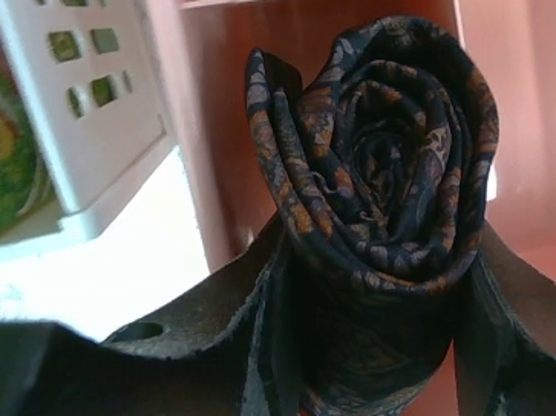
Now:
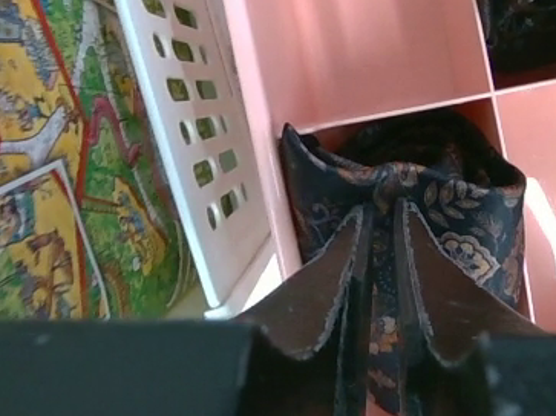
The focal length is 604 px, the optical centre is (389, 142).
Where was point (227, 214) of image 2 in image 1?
[100, 104]
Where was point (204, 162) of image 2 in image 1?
[66, 34]
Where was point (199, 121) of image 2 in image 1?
out of view
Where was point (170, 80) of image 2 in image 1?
out of view
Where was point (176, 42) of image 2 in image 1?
out of view
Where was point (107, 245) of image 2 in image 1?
out of view
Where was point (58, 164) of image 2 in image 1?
out of view
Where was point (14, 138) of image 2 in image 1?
out of view
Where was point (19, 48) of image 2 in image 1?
out of view
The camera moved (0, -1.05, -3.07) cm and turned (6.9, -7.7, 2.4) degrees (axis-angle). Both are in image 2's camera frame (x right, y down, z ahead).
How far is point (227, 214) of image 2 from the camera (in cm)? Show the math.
In image 1: (100, 104)
Lens distortion: small
Corrected for the turn = (100, 104) rotated by (-6.9, 7.7, -2.4) degrees = (194, 187)
Disparity in x = 194 - 227 = -33 px
Pixels from centre = 194 - 389 = -195 px
Depth = (focal length × move right - pixels from centre × move ahead) / disparity = (604 × 0 - (-195) × (-3.07)) / (-33) = (0 - 598.65) / (-33) = -598.65 / (-33) = 18.1 cm
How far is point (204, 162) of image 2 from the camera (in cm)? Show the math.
In image 1: (66, 34)
Lens distortion: small
Corrected for the turn = (66, 34) rotated by (-6.9, 7.7, -2.4) degrees = (165, 123)
Disparity in x = 165 - 204 = -39 px
Pixels from centre = 165 - 389 = -224 px
Depth = (focal length × move right - pixels from centre × move ahead) / disparity = (604 × 0 - (-224) × (-3.07)) / (-39) = (0 - 687.68) / (-39) = -687.68 / (-39) = 17.6 cm
